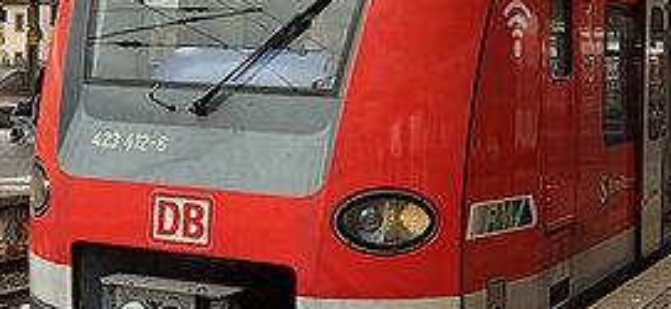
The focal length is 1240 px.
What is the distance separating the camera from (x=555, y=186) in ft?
19.9

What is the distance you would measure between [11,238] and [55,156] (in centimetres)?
664

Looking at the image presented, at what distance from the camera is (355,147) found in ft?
16.6

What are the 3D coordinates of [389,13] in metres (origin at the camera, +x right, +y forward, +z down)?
(0.23, 5.15, -0.59)

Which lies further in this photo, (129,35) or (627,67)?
(627,67)

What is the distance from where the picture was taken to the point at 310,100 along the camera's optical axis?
5.23 meters

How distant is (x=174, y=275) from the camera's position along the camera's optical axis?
18.1ft

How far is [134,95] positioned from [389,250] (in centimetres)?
144

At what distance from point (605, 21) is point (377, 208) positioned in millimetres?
2433

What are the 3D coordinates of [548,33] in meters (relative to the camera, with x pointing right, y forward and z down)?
(1.03, 5.93, -0.58)

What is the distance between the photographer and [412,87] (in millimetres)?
5082

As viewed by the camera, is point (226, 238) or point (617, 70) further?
point (617, 70)

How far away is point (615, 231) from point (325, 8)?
2.83 m

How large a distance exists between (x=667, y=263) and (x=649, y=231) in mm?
364

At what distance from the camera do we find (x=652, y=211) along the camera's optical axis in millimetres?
8182

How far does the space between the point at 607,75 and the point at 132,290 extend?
311 cm

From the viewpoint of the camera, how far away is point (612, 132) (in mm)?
7126

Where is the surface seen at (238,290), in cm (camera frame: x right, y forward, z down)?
(-40, 520, 56)

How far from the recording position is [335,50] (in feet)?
17.3

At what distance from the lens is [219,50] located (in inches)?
220
